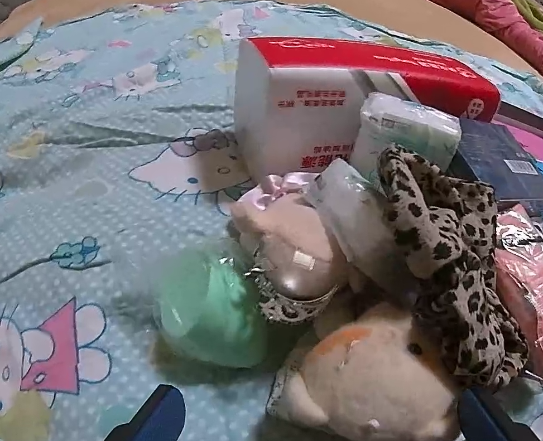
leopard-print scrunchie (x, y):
449,257
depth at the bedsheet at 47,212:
7.3 in.
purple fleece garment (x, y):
Can't see any purple fleece garment.
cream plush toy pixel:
372,375
